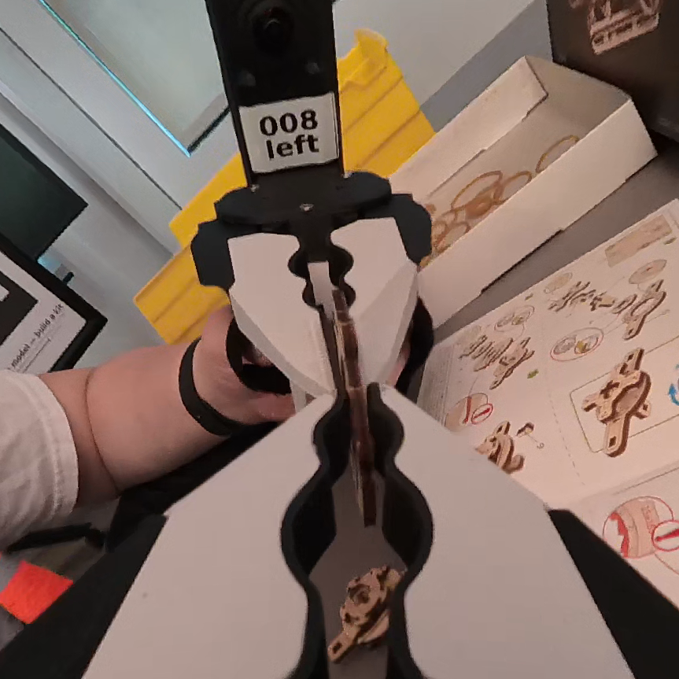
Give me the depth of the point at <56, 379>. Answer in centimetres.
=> 48.8 cm
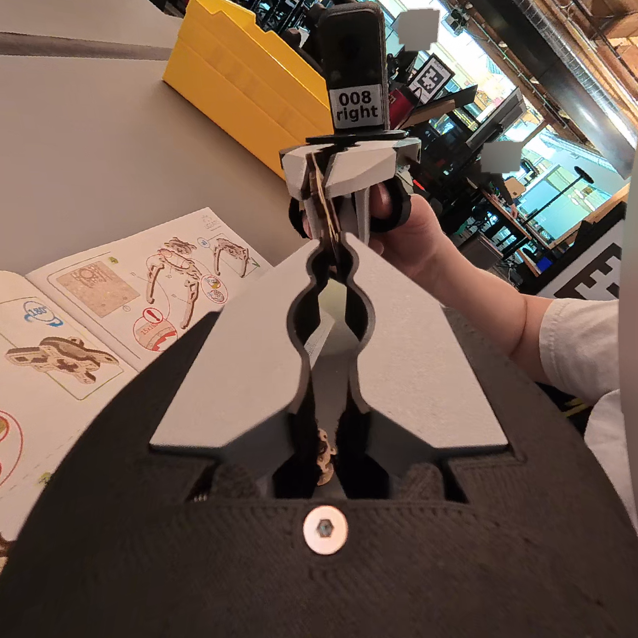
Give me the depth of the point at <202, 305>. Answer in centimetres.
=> 23.0 cm
